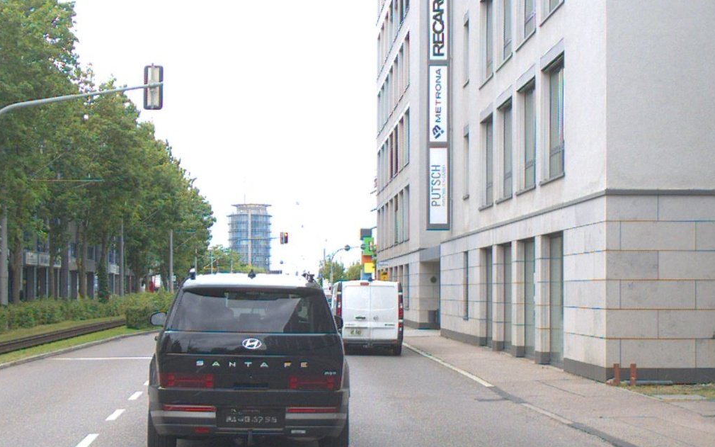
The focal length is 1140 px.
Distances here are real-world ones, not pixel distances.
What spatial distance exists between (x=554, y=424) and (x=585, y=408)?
1811 mm

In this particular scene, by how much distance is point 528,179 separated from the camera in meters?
28.7

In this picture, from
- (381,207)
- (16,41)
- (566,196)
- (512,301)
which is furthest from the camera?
(381,207)

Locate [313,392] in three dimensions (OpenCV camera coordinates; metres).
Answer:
(-0.37, 1.36, 9.56)

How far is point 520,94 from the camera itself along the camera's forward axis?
28877 millimetres

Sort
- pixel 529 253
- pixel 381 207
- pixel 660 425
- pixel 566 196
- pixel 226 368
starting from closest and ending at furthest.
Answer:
pixel 226 368 → pixel 660 425 → pixel 566 196 → pixel 529 253 → pixel 381 207

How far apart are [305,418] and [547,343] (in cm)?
1698

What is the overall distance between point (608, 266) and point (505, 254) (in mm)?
10635

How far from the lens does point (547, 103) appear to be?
2614 centimetres

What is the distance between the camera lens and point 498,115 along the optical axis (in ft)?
103

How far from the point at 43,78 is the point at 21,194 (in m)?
5.73

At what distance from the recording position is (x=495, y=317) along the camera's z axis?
104ft

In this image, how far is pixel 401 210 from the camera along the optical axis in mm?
58230

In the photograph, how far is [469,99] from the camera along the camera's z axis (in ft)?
120

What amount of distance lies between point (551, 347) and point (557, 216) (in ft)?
10.0

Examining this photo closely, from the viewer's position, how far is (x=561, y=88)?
26.2m

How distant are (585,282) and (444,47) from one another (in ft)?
62.2

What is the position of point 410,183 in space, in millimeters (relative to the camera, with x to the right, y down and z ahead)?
(2435, -1720, 52999)

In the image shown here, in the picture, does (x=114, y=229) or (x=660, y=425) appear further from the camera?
(x=114, y=229)

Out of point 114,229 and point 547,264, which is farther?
point 114,229

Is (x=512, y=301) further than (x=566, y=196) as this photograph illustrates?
Yes

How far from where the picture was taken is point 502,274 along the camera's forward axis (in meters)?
31.3

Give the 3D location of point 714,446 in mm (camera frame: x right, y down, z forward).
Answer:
(3795, 2267, 12246)
